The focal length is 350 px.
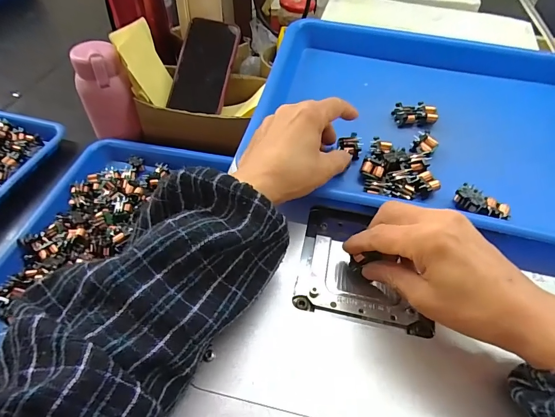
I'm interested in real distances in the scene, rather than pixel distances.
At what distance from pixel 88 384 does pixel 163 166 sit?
0.380m

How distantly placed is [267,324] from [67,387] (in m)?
0.121

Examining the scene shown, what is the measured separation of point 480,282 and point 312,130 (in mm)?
143

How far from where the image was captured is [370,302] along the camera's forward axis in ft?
0.833

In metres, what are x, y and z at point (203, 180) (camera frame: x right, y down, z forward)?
(-0.044, -0.017, 0.209)

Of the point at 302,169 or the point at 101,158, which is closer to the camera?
the point at 302,169

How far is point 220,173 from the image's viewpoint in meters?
0.207

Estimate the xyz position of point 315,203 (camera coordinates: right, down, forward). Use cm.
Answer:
(3.3, -0.5, 29.8)

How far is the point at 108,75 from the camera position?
0.452 m

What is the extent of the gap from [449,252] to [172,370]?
15.8 cm

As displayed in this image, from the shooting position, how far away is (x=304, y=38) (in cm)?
40.5

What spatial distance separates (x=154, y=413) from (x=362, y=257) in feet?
0.532

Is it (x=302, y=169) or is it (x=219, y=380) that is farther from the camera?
(x=302, y=169)

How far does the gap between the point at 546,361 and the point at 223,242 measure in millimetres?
175

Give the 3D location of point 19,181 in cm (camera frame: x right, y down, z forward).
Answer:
(-34.9, -3.7, 47.4)

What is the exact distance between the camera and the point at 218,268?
0.669 feet

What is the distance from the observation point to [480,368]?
0.722 ft

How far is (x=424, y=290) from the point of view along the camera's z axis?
20.4 cm

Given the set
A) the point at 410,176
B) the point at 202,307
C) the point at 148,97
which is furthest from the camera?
the point at 148,97

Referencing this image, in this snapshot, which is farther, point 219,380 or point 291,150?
point 291,150

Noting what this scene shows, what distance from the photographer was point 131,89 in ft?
1.610

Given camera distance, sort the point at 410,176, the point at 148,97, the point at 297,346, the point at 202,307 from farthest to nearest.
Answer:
the point at 148,97 → the point at 410,176 → the point at 297,346 → the point at 202,307

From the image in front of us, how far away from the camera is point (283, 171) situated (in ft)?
0.778
